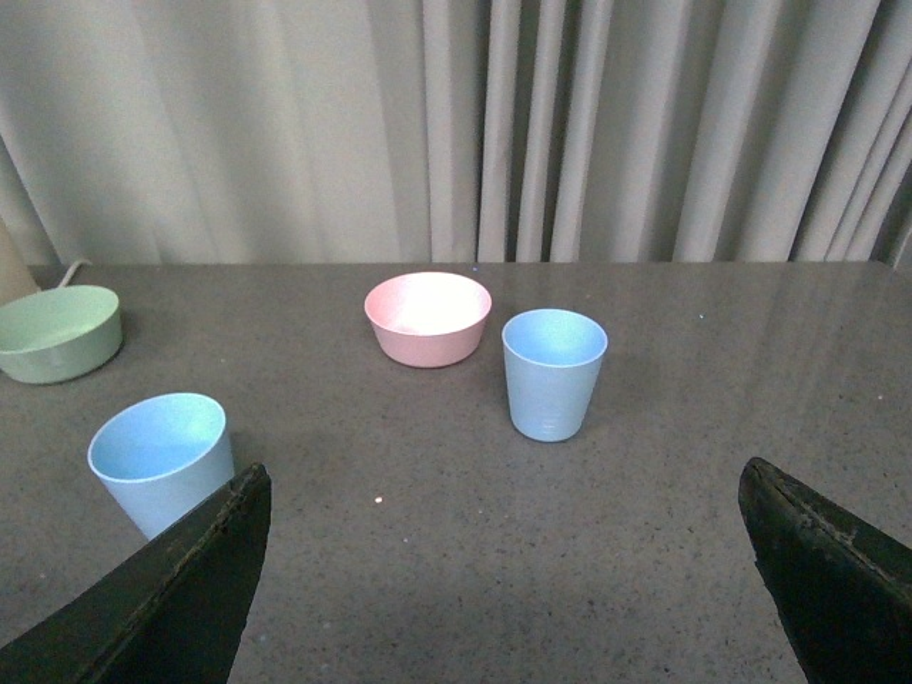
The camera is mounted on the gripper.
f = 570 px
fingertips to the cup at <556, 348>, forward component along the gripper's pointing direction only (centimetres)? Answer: about 32.0 cm
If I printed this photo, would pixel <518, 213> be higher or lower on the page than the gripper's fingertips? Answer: higher
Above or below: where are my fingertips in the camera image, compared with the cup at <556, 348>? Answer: below
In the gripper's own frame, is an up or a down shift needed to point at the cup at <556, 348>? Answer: down
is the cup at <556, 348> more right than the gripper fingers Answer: yes
